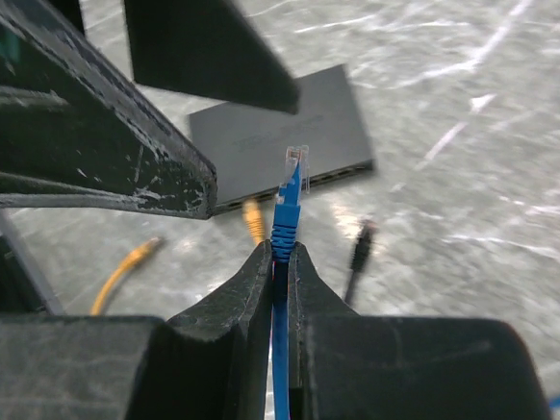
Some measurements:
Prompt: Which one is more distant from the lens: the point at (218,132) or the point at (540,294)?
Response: the point at (218,132)

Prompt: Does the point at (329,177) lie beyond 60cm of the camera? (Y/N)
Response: N

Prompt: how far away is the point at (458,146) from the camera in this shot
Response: 31.9cm

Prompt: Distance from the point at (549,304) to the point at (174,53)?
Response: 30.2cm

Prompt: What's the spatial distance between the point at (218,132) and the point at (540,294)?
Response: 29.7cm

